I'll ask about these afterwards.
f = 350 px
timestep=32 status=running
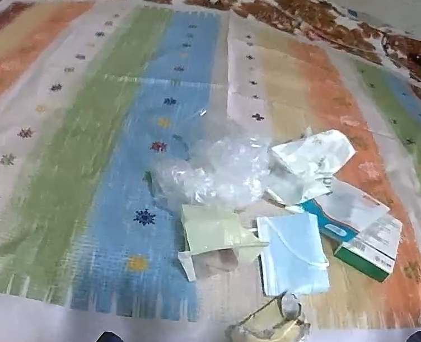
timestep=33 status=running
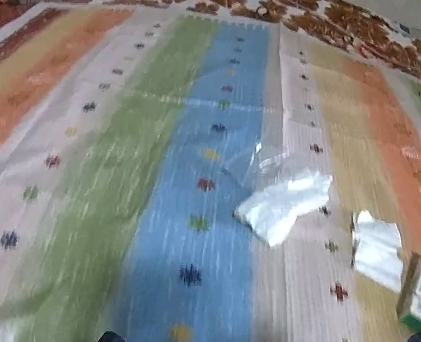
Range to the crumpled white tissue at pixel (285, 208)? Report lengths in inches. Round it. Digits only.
14

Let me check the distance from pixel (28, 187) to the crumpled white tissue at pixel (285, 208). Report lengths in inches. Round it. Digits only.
11

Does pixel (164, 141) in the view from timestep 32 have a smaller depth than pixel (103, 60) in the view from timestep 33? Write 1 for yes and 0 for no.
1

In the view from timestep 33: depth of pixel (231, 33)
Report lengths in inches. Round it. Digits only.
30

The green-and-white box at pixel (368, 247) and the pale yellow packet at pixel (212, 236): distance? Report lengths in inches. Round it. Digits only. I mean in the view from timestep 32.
8

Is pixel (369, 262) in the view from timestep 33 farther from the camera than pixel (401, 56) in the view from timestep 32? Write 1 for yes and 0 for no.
0

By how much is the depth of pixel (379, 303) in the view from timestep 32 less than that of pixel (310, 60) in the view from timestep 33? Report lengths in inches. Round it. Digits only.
15

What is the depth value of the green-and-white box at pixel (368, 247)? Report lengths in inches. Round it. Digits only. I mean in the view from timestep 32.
14

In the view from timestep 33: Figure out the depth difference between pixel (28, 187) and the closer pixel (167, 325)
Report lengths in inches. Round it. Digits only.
4

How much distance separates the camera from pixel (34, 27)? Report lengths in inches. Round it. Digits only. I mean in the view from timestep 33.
28

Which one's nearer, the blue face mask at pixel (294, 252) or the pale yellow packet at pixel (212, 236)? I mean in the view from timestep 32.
pale yellow packet

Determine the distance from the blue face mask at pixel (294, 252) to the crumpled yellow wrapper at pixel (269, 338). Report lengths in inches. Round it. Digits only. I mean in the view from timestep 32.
4

